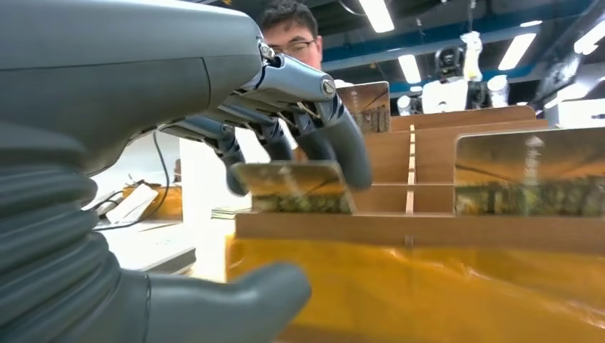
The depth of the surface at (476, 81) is 1.73m.
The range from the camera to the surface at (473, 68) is 1.74m.
